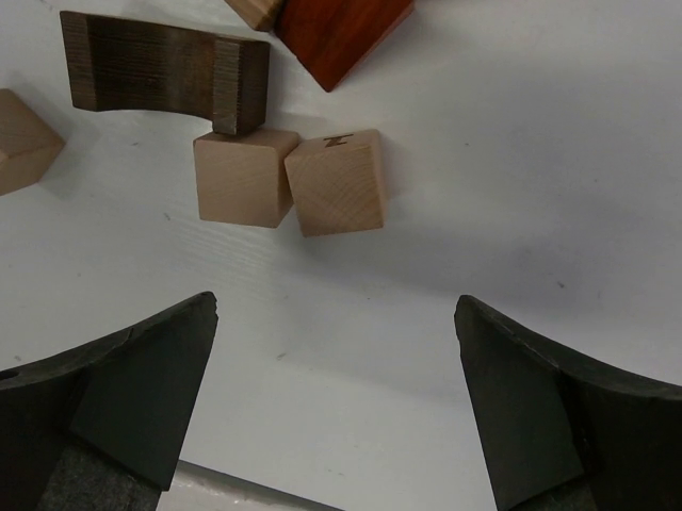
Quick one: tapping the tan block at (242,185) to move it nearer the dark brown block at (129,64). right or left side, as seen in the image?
Right.
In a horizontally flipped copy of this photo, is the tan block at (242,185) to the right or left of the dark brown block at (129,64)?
Left.
